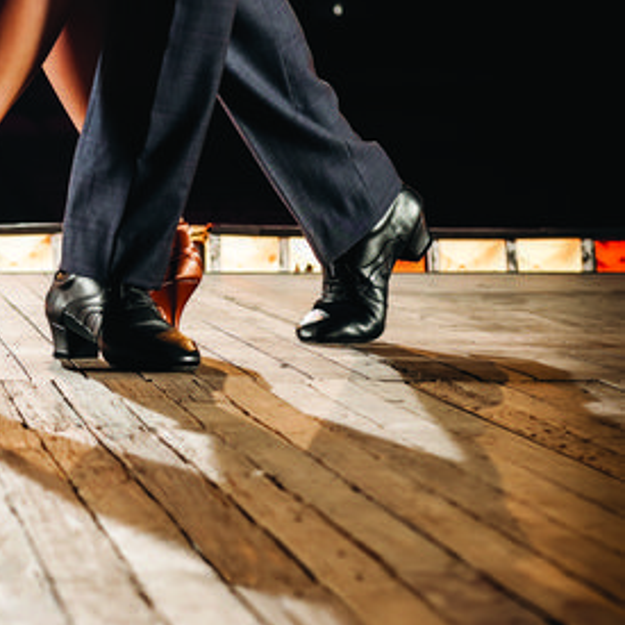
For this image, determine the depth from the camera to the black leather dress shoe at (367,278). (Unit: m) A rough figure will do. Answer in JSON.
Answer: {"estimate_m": 2.6}
